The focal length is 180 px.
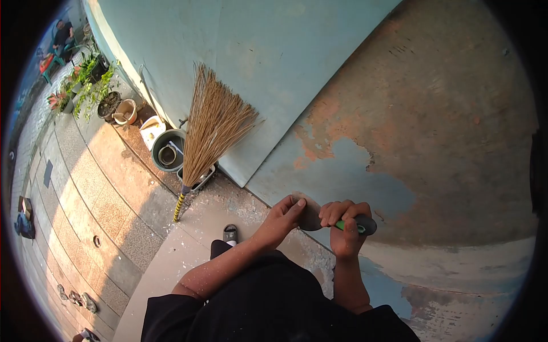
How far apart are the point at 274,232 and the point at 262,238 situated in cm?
2.8

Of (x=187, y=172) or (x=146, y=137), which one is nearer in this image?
(x=187, y=172)

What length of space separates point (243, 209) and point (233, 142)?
3.155 ft

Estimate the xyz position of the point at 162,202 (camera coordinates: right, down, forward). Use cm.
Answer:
(-93.9, 24.2, 122.4)

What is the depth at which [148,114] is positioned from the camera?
1296 millimetres

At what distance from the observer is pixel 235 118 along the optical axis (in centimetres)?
46.5

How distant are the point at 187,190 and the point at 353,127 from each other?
34.34 inches

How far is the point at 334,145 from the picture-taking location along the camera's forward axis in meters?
0.390

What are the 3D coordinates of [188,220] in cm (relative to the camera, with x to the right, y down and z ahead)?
(-70.1, 38.2, 126.0)

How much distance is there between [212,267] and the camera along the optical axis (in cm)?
33.0

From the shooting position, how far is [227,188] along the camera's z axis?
1412 millimetres

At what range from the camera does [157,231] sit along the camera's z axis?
1146 mm

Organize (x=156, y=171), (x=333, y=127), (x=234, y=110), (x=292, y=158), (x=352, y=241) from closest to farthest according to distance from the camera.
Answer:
(x=352, y=241) → (x=333, y=127) → (x=234, y=110) → (x=292, y=158) → (x=156, y=171)

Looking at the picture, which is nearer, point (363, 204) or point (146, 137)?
point (363, 204)

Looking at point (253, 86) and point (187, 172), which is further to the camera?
point (187, 172)

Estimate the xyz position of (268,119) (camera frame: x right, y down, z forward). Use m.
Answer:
(-0.018, -0.134, 0.421)

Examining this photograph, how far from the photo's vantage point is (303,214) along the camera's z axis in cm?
37.8

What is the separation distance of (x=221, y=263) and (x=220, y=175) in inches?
45.24

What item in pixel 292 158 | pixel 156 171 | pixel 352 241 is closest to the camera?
pixel 352 241

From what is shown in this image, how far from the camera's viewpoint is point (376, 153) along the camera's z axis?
0.315 m

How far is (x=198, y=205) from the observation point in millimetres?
1304

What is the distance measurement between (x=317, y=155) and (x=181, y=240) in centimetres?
128.9

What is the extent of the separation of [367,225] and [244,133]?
0.406 metres
